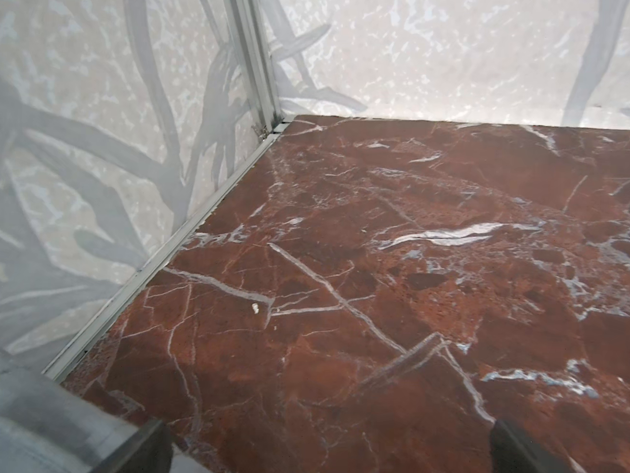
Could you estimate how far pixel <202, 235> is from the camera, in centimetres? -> Roughly 29.9cm
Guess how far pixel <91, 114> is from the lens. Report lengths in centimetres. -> Roughly 29.5cm
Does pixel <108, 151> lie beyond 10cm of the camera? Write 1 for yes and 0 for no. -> 1
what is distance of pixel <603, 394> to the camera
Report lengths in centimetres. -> Roughly 15.6cm
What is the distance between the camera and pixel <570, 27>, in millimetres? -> Roughly 323mm
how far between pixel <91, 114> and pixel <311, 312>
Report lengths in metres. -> Roughly 0.251m
